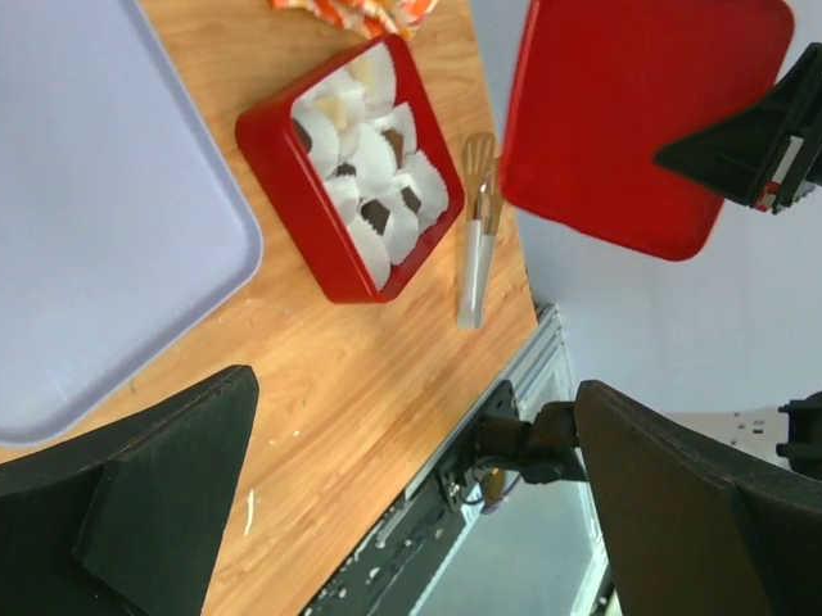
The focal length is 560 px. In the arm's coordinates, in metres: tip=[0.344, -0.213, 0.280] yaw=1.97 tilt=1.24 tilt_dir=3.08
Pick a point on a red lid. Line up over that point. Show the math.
Red lid: at (642, 69)
Going straight down, the gripper lands at: (42, 379)
Offset right in the picture ~ 0.270 m
Offset up in the picture ~ 0.230 m
Picture right, in the arm's axes = (cos(yaw), sin(yaw)) = (cos(1.97), sin(1.97)) = (-0.389, 0.921)
Picture up, in the arm's axes = (-sin(yaw), cos(yaw)) = (-0.921, -0.389)
Move = offset right * picture right + offset up * picture up = 0.270 * (-0.389, 0.921) + 0.230 * (-0.921, -0.389) = (-0.317, 0.159) m
Goal = tip + move = (0.344, -0.213) + (-0.317, 0.159) = (0.027, -0.054) m
Length of the move = sqrt((-0.317)**2 + 0.159**2) = 0.355 m
Lined up before the move (within 0.02 m)? 0.355 >= 0.02, so no
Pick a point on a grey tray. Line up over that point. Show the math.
Grey tray: at (63, 243)
Going straight down, the gripper lands at: (42, 379)
Offset right in the picture ~ 0.002 m
Offset up in the picture ~ 0.079 m
Picture right, in the arm's axes = (cos(yaw), sin(yaw)) = (cos(1.97), sin(1.97)) = (-0.389, 0.921)
Picture up, in the arm's axes = (-sin(yaw), cos(yaw)) = (-0.921, -0.389)
Move = offset right * picture right + offset up * picture up = 0.002 * (-0.389, 0.921) + 0.079 * (-0.921, -0.389) = (-0.074, -0.029) m
Goal = tip + move = (0.344, -0.213) + (-0.074, -0.029) = (0.270, -0.242) m
Length of the move = sqrt((-0.074)**2 + (-0.029)**2) = 0.079 m
Lined up before the move (within 0.02 m)? 0.079 >= 0.02, so no
